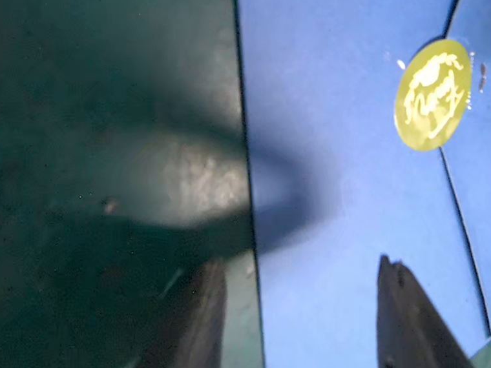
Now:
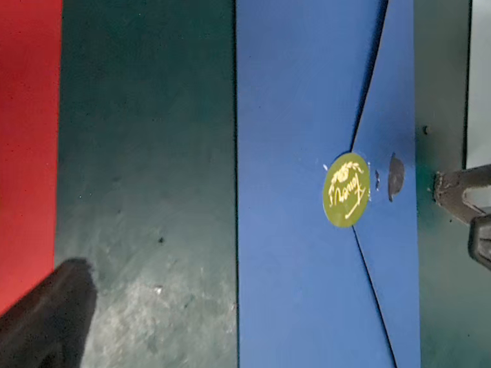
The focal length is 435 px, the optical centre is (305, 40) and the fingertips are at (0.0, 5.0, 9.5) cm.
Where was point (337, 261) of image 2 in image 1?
[413, 197]
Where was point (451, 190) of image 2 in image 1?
out of view
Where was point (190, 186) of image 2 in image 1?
[158, 111]
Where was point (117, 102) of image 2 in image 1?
out of view
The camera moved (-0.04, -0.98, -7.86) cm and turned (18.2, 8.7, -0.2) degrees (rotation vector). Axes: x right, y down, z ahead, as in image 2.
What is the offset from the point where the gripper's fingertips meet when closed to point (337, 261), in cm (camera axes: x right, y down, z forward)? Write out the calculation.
In image 1: (413, 197)
Lens distortion: small
With the camera's turn undone = (413, 197) rotated by (-18.2, -8.7, 0.2) degrees = (357, 373)
Parallax in y = 373 - 261 = 112 px
Pixels from centre = 373 - 40 = 333 px
Depth = (focal length · move down - pixels from centre · move ahead) / parallax = (435 · (-0.98) - 333 · (-7.86)) / 112 = (-426.3 - (-2617.38)) / 112 = 2191.08 / 112 = 19.6 cm
Right of the camera ≈ 1.4 cm
Down from the camera ≈ 9.4 cm
Offset = (right, down, depth) - fingertips = (1.4, 9.4, 19.6) - (0.0, 5.0, 9.5) = (1.4, 4.4, 10.1) cm
Between the fingers? no
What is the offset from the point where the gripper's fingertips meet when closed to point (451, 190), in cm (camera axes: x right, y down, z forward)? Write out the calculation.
In image 1: out of view, so can't triangulate
Depth by eye ≈ 23.9 cm
Right of the camera ≈ 8.0 cm
Down from the camera ≈ 7.7 cm
Offset = (right, down, depth) - fingertips = (8.0, 7.7, 23.9) - (0.0, 5.0, 9.5) = (8.0, 2.7, 14.4) cm
Between the fingers? no
